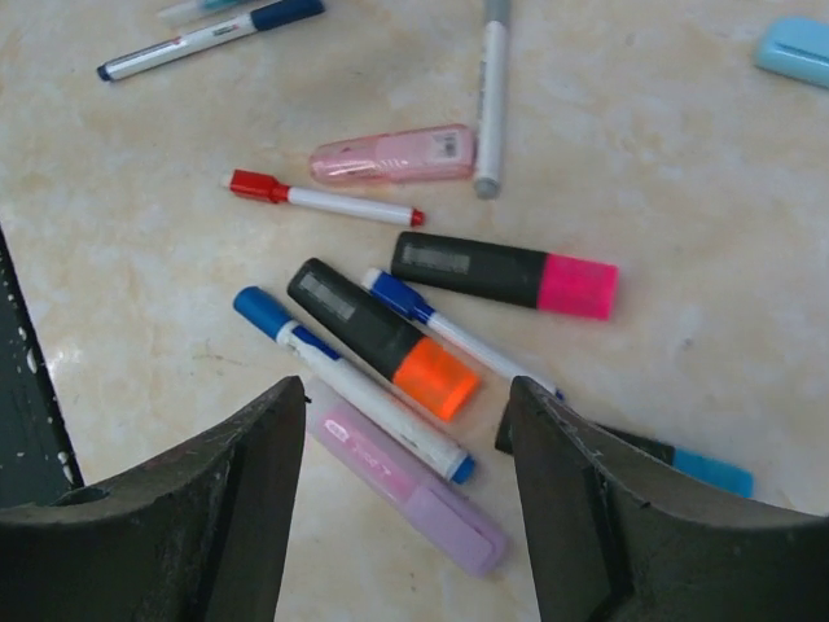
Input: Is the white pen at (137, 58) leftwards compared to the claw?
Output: yes
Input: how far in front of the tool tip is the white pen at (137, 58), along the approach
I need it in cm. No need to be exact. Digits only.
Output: 24
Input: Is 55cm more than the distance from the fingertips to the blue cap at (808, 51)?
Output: yes
